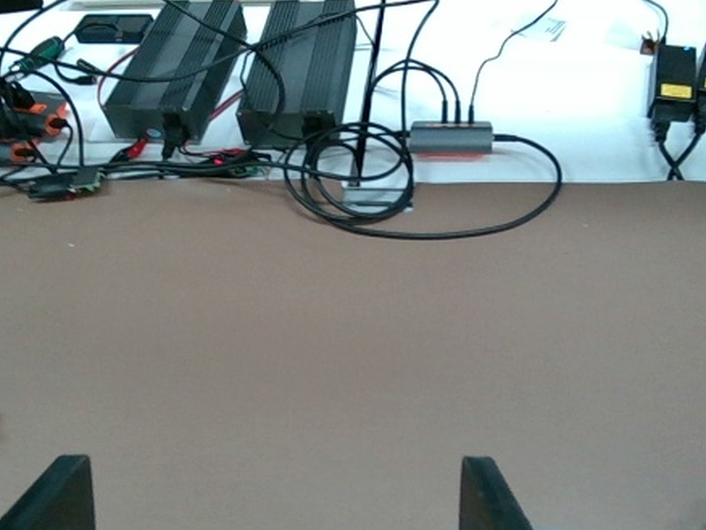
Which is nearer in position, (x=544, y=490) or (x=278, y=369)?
(x=544, y=490)

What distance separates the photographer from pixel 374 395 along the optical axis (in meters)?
0.562

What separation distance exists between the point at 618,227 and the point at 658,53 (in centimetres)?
27.6

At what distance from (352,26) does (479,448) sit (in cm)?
57.0

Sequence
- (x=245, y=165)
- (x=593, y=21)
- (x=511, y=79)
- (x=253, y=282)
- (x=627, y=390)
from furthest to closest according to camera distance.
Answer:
(x=593, y=21) > (x=511, y=79) > (x=245, y=165) > (x=253, y=282) > (x=627, y=390)

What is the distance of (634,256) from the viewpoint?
2.051ft

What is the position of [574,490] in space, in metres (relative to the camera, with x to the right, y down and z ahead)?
(0.175, 0.178, 0.498)

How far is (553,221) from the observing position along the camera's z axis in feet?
2.168

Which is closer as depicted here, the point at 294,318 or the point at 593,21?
the point at 294,318

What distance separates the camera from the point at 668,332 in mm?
573

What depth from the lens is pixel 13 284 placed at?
26.73 inches

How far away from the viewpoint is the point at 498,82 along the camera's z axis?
0.819 metres

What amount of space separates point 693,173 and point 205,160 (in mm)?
555

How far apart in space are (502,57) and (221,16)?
0.392 m

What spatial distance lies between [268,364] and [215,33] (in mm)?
497

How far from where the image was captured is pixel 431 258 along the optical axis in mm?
647

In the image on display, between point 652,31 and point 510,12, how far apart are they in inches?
7.54

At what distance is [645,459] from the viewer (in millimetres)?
508

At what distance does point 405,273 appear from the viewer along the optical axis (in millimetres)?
639

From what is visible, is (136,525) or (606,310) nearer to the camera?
(136,525)

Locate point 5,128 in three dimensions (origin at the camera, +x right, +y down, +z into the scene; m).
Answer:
(-0.461, -0.182, 0.806)

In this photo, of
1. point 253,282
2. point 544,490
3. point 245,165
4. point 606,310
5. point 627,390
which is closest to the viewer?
point 544,490

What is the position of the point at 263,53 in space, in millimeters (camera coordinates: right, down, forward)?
(-115, -271, 796)
